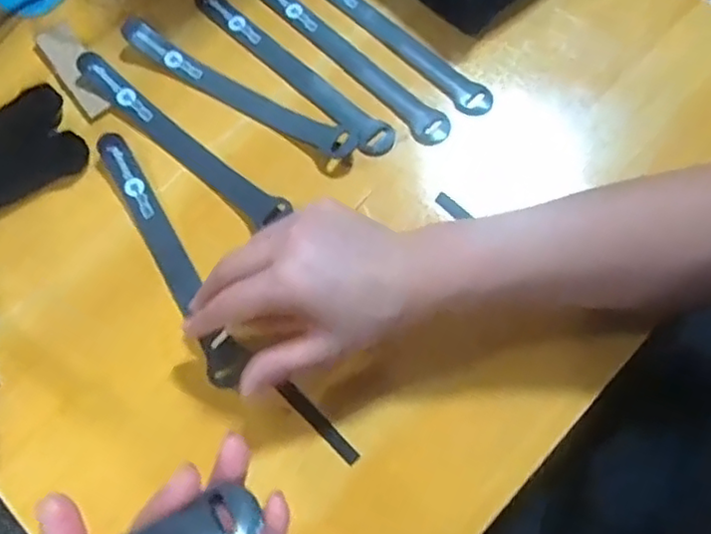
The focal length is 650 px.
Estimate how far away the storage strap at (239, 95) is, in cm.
46.3
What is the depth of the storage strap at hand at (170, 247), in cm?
42.7
